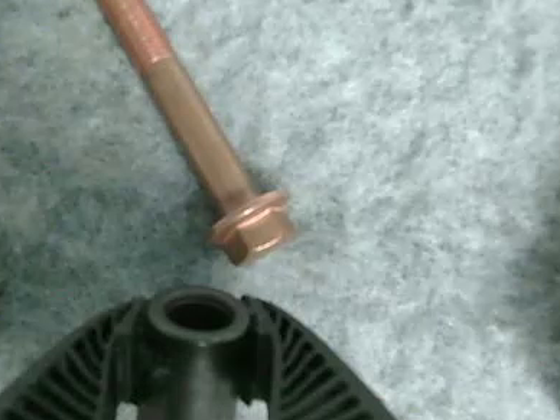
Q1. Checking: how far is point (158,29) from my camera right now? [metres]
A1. about 0.140 metres

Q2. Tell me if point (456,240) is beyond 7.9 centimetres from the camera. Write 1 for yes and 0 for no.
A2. 1

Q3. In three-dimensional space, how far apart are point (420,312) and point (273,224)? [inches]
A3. about 1.5 inches

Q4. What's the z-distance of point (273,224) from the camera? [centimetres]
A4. about 13.0 centimetres

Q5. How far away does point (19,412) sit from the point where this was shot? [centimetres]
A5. about 8.8 centimetres

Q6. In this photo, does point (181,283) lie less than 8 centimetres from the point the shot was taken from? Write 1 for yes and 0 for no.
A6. 0

